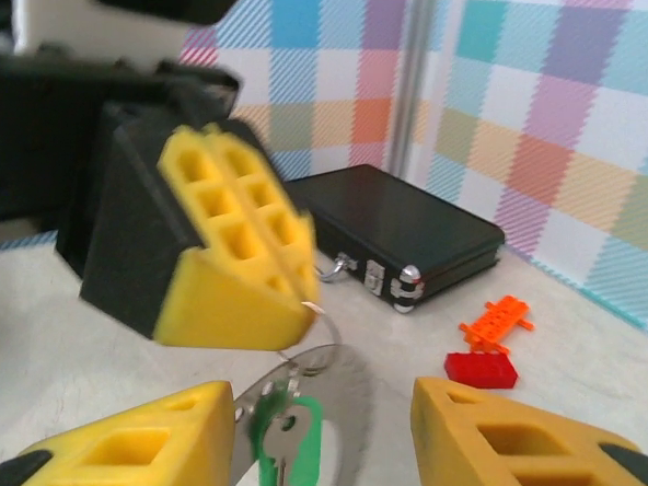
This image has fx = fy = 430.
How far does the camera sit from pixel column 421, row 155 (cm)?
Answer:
87.1 centimetres
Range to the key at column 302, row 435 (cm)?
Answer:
12.2 centimetres
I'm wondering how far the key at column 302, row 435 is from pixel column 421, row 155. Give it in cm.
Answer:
81.0 centimetres
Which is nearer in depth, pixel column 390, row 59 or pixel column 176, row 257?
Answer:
pixel column 176, row 257
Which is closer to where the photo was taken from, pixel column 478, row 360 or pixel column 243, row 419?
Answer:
pixel column 243, row 419
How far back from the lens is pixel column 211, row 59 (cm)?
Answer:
64.6 centimetres
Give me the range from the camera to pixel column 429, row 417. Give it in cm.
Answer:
7.9 centimetres
